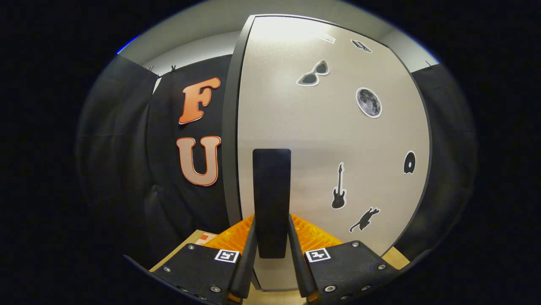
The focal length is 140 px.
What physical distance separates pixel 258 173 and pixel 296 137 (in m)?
0.068

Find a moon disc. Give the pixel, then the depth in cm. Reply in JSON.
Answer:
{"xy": [368, 102], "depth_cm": 14.5}

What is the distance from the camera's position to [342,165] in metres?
0.153

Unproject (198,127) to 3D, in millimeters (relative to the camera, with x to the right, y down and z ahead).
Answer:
(-392, -180, 625)

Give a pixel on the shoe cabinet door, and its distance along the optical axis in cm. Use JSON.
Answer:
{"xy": [329, 140], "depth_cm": 15.1}

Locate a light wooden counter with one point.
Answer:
(178, 249)

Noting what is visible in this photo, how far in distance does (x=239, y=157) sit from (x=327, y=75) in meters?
0.168

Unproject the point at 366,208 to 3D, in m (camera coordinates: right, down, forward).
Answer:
(0.135, 0.084, 0.156)

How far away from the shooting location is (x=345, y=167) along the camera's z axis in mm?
153

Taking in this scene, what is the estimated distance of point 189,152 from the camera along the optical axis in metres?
0.625

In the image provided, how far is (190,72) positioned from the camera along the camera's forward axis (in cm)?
61.0

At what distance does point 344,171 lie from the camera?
15.4 cm

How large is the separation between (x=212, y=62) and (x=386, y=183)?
1041 millimetres

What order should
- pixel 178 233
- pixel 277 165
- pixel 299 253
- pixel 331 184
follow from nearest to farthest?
pixel 299 253 → pixel 277 165 → pixel 331 184 → pixel 178 233

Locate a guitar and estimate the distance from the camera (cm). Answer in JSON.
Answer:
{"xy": [338, 187], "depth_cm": 15.5}

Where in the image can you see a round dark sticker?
(409, 162)

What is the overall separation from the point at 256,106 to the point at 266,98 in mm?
17

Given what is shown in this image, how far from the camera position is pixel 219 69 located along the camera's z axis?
24.28 inches

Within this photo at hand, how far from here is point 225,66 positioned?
0.617 meters

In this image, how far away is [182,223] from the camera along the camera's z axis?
1.910 feet

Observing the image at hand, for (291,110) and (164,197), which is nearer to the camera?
(291,110)

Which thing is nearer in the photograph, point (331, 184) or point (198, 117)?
point (331, 184)
